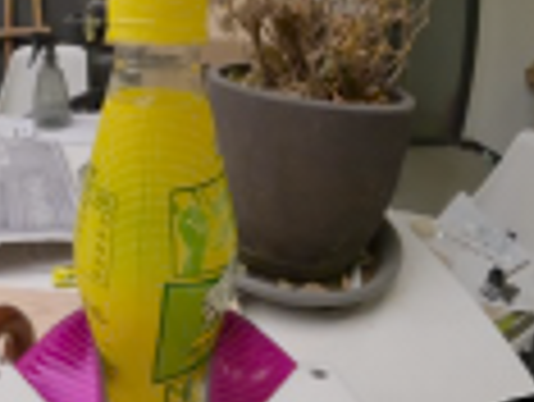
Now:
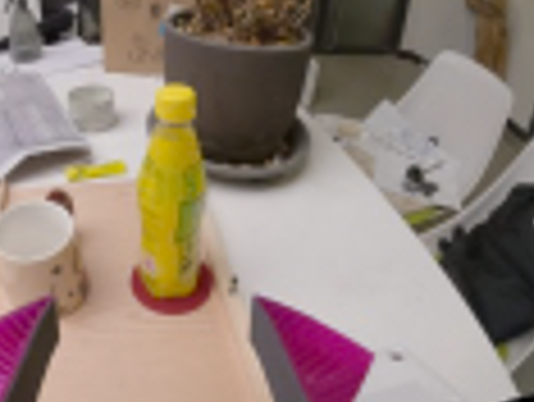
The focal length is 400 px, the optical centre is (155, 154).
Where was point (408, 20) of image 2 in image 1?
[471, 106]
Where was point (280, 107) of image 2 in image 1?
[370, 200]
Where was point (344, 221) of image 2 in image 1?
[444, 364]
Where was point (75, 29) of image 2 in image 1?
hidden
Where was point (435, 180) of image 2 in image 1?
[517, 282]
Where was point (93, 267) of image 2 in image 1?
out of view
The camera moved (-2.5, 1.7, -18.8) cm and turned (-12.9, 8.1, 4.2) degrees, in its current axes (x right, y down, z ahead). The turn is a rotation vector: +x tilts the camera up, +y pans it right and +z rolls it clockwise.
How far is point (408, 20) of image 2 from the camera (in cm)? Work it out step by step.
In image 1: (471, 106)
Lens distortion: too large to triangulate
Depth by eye ≈ 331.7 cm
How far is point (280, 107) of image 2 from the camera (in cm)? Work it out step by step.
In image 1: (370, 200)
Lens distortion: too large to triangulate
Depth by eye ≈ 54.4 cm
